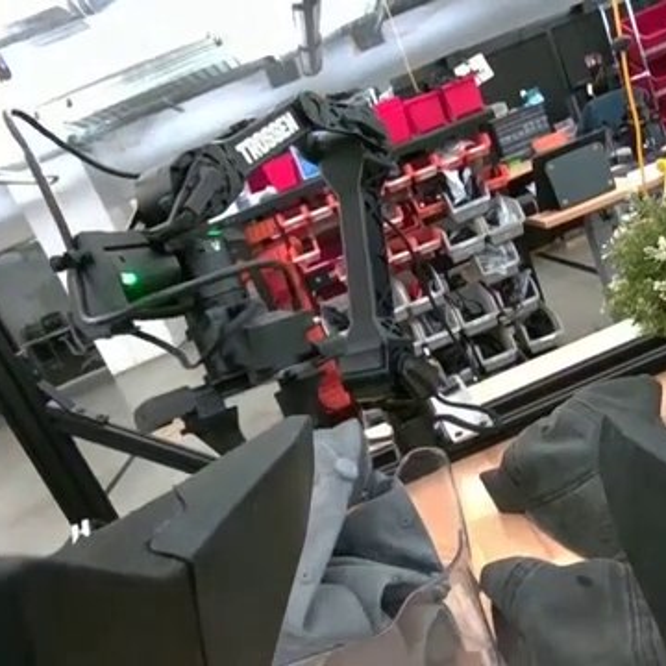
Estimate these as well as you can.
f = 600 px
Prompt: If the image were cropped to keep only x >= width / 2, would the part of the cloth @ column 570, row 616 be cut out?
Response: no

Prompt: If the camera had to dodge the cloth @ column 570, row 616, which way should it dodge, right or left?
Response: left

